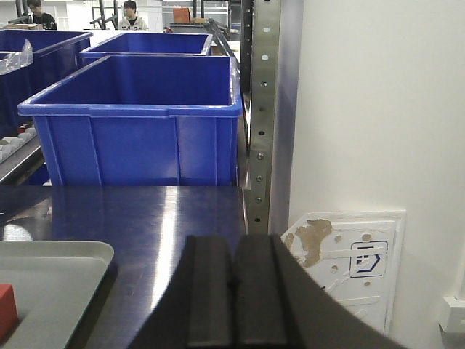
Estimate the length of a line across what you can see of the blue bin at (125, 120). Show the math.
Physical size ≈ 32.0 cm
Edges: (34, 120), (237, 120)
Size in the image = 237 − 34 = 203 px
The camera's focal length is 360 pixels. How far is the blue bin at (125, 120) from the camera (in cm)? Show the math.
Distance from the camera = focal length × physical size / size in the image = 360 × 32.0 / 203 = 56.7 cm
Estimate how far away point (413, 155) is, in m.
0.84
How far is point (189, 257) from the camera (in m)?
0.10
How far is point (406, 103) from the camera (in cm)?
79.5
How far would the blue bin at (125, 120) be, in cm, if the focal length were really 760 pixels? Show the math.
Distance from the camera = focal length × physical size / size in the image = 760 × 32.0 / 203 = 119.8 cm
